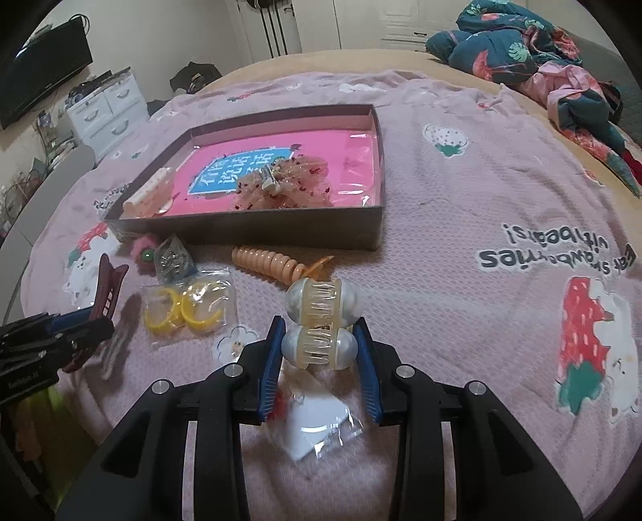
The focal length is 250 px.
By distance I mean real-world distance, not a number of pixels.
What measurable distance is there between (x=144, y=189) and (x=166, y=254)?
109mm

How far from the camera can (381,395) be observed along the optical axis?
67mm

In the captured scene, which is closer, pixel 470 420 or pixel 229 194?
pixel 470 420

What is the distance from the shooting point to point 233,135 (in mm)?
337

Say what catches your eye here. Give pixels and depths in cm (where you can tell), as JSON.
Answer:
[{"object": "box", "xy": [280, 230], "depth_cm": 17.6}, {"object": "bow", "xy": [287, 184], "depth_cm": 19.1}, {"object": "maroon clip", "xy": [106, 299]}]

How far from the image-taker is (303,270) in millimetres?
163

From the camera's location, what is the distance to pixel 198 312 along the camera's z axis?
0.159 metres

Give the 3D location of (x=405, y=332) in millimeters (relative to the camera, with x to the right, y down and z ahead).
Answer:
(51, 41, 135)

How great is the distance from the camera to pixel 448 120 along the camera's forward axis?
277 mm

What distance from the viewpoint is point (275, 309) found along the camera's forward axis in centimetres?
16.2

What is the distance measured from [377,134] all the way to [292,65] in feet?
3.069

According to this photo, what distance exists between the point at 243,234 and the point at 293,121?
0.738 feet

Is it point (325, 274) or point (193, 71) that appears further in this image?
point (193, 71)

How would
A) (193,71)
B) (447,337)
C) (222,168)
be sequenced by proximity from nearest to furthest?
(447,337)
(222,168)
(193,71)

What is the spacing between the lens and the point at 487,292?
0.137 metres

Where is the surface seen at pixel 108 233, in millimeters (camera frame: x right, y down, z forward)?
(-304, -44, 259)

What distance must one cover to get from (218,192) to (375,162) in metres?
0.172

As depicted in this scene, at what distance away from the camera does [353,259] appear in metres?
0.178
